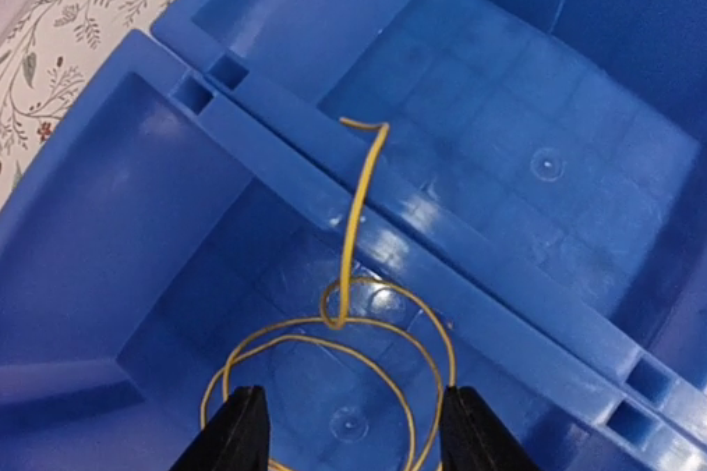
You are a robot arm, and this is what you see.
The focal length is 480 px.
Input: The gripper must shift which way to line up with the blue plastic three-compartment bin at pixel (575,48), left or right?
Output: Right
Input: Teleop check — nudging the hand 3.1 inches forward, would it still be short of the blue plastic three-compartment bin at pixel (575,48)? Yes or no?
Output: Yes
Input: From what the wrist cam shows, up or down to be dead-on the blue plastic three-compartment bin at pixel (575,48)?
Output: Up
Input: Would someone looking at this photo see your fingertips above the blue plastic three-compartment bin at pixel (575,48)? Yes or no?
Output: No
